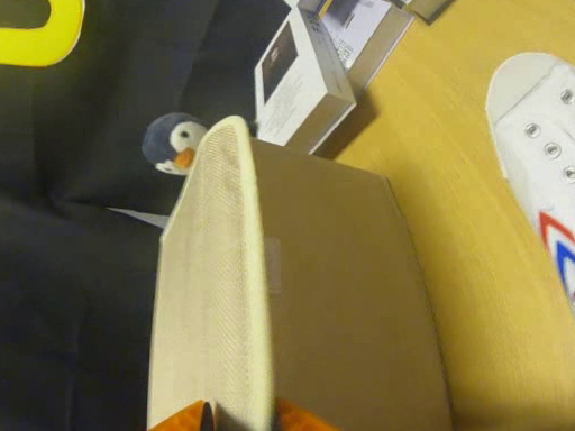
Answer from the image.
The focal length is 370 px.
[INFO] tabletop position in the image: <450, 122>
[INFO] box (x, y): <352, 301>
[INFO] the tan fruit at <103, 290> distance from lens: not in this picture
